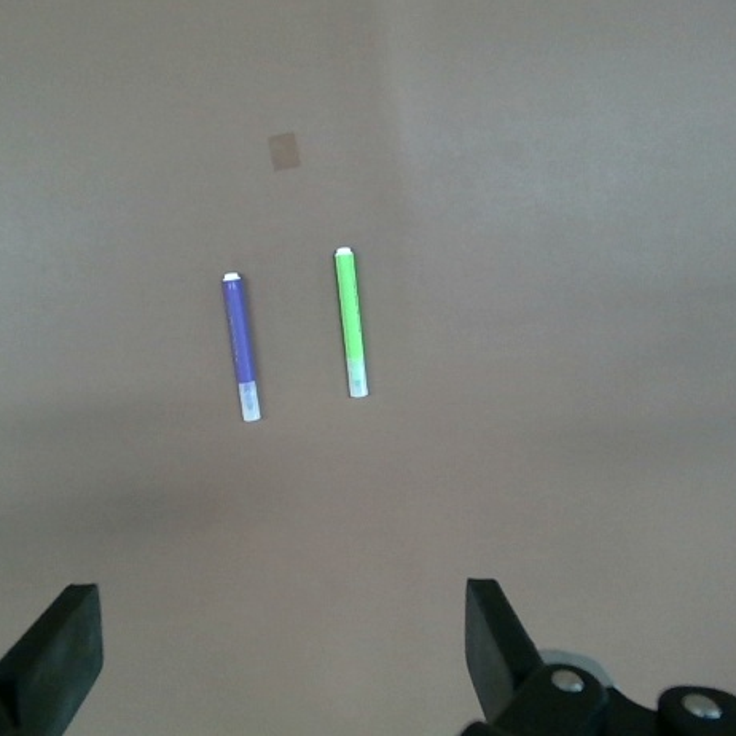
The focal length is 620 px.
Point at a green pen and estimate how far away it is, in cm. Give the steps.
Position in the image: (343, 257)
Edges: (343, 247), (359, 397)
Apparent size = √((359 - 343)² + (397 - 247)²) = 151 px
Physical size ≈ 13.5 cm
Depth = focal length × physical size / apparent size = 620 × 13.5 / 151 = 55.4 cm
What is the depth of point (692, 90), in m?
0.529
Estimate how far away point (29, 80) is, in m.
0.521
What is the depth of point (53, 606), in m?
0.138
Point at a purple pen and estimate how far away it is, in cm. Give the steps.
Position in the image: (233, 289)
Edges: (231, 272), (252, 421)
Apparent size = √((252 - 231)² + (421 - 272)²) = 150 px
Physical size ≈ 13.5 cm
Depth = focal length × physical size / apparent size = 620 × 13.5 / 150 = 55.8 cm
